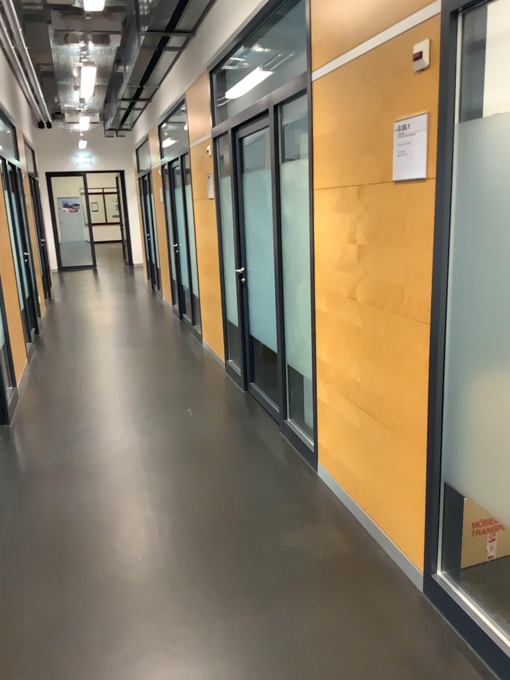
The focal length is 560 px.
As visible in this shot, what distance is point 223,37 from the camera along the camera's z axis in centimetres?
429

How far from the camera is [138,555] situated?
8.25ft

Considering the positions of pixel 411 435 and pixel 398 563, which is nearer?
pixel 411 435

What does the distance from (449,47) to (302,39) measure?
4.66 ft

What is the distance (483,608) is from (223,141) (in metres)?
3.92

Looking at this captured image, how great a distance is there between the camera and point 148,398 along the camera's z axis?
4.50m

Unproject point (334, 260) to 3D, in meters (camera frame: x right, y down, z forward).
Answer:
(0.39, -0.35, 2.70)

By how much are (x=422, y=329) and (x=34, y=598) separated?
1.85 metres

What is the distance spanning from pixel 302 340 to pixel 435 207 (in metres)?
1.59

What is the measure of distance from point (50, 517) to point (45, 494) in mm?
265

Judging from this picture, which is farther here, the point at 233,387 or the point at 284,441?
the point at 233,387

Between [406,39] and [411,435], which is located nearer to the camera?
[406,39]

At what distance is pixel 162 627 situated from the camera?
2.08m

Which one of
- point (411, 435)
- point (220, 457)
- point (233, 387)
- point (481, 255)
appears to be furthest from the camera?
point (233, 387)

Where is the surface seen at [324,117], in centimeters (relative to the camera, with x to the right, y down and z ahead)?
(32, -97, 254)

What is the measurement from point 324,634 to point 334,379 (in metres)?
1.20

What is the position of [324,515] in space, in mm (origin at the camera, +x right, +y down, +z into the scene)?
(347, 903, 2785)

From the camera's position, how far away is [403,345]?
7.13 feet

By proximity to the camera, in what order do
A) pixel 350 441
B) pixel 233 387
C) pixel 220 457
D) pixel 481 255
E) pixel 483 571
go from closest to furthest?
pixel 481 255 → pixel 483 571 → pixel 350 441 → pixel 220 457 → pixel 233 387

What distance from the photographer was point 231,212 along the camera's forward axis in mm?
4820

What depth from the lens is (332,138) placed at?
2527 millimetres

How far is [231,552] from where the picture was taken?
8.23 ft

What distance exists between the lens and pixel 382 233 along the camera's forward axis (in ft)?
7.41
